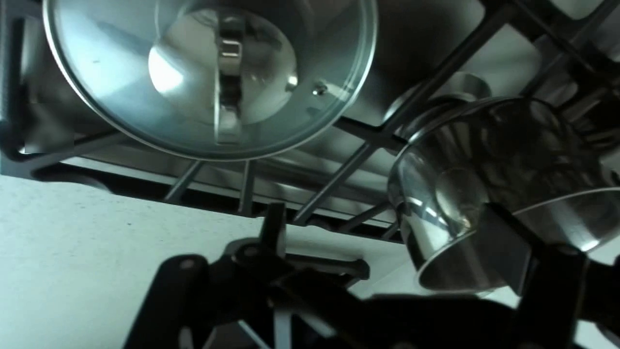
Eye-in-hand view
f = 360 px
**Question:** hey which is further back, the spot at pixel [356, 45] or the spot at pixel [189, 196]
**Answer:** the spot at pixel [189, 196]

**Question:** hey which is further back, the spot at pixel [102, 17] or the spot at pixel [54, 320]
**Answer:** the spot at pixel [54, 320]

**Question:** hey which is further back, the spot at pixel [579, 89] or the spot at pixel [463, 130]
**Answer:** the spot at pixel [579, 89]

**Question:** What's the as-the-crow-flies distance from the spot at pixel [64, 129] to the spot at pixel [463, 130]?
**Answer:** roughly 30.3 centimetres

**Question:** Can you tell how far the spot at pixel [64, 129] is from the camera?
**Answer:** roughly 27.2 centimetres

